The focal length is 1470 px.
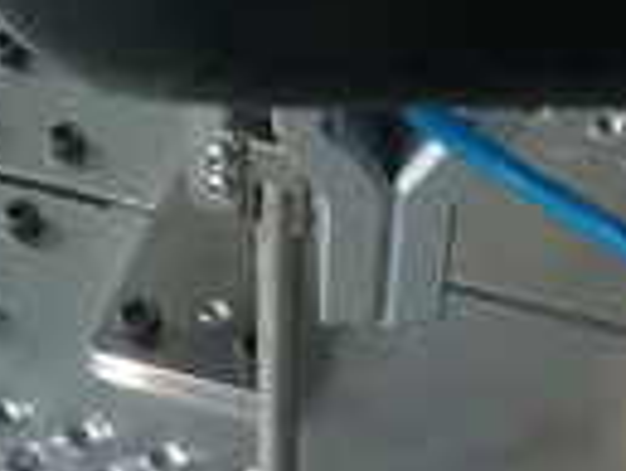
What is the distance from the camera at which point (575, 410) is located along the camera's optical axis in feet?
1.148

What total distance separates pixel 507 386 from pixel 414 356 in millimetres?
23

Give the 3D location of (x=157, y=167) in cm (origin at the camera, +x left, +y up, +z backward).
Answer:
(4.2, 1.8, -39.7)

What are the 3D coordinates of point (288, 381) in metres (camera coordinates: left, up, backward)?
(0.005, -0.027, -0.276)

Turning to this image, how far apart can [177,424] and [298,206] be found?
113 mm

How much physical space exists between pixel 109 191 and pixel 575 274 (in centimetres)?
12.3

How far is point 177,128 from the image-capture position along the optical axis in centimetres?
40.7

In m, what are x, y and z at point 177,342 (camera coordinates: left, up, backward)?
(0.033, -0.026, -0.353)

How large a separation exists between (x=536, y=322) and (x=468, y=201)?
0.042 meters

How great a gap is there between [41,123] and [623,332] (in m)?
0.166

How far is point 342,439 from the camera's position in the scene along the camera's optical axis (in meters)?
0.343

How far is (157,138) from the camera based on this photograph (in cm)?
40.5

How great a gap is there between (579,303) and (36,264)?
13.7 centimetres

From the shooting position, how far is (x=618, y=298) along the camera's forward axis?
0.372m

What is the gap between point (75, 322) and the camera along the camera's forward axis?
36.2 centimetres

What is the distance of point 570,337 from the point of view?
364 millimetres

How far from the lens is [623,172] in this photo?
401 millimetres

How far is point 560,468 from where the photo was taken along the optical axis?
339mm
